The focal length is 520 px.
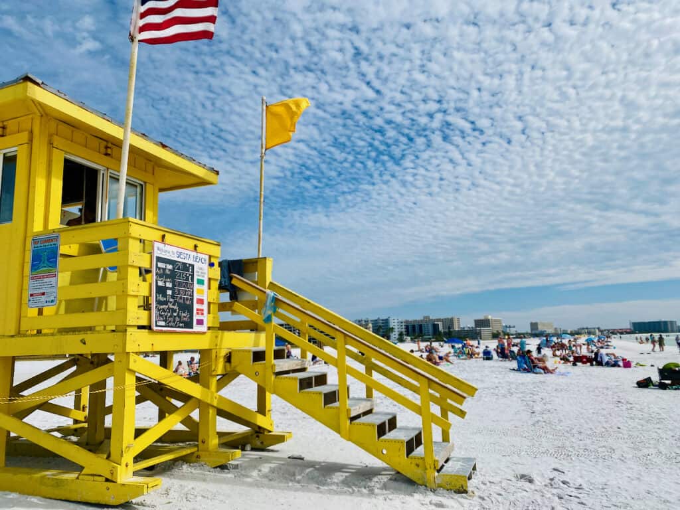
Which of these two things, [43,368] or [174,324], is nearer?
[174,324]

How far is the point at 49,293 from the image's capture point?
6.01 metres

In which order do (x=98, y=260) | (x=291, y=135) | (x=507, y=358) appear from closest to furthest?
(x=98, y=260) → (x=291, y=135) → (x=507, y=358)

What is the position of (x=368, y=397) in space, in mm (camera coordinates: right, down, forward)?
(441, 2174, 7883)

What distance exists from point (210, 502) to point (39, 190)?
4.21 m

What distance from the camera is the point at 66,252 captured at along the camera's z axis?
6309 mm

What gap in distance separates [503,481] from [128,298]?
504cm

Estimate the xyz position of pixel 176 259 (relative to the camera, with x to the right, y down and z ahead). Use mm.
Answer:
(-1973, 52, 6250)

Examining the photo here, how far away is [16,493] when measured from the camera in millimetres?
5652

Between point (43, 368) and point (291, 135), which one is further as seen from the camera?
point (43, 368)

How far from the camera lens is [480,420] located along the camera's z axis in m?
12.0

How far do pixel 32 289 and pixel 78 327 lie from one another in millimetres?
871

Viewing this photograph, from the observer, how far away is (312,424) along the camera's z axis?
37.1 ft

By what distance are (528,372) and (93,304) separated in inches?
819

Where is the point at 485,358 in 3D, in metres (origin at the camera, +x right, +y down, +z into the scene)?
(9.43, 6.75, 33.56)

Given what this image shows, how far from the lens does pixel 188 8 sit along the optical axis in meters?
6.81

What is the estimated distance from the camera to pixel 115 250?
6590mm

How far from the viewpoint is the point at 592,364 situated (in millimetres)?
27156

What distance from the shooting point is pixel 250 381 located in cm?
2197

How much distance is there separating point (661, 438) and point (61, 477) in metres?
9.83

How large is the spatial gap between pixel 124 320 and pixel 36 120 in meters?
2.94

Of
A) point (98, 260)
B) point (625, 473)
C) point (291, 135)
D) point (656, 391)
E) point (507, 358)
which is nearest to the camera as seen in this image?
point (98, 260)

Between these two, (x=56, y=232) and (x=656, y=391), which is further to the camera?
(x=656, y=391)
